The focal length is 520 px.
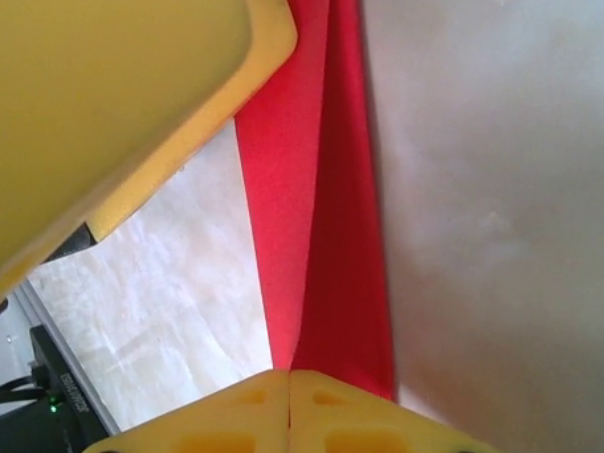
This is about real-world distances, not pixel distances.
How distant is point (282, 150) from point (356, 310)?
0.04 m

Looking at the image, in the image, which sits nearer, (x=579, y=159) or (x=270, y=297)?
(x=579, y=159)

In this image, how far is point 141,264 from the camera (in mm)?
199

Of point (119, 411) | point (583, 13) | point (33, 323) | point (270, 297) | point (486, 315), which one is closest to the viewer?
point (583, 13)

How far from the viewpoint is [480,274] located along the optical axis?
81mm

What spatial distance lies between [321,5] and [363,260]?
0.05 metres

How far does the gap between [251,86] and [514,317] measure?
0.193 feet

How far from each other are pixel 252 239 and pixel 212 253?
0.02 metres

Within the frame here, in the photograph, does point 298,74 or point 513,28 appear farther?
point 298,74

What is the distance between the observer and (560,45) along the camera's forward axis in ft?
0.21

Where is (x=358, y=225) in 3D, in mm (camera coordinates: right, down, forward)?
(10, 0, 97)

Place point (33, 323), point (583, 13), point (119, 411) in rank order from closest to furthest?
point (583, 13) → point (119, 411) → point (33, 323)

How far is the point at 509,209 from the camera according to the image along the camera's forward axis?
0.07 meters

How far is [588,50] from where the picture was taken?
0.06 metres

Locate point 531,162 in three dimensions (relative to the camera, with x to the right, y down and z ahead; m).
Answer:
(0.031, -0.009, 0.070)

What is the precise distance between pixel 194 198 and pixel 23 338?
0.46m

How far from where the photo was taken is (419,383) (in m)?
0.10

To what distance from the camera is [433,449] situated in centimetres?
6.5

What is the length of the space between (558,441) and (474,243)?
3.1 centimetres

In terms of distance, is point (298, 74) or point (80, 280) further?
point (80, 280)

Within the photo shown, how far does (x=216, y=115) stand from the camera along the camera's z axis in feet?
0.31

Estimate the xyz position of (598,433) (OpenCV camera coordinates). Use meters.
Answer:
(0.040, 0.028, 0.073)

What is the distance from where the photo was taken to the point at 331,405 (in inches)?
3.06
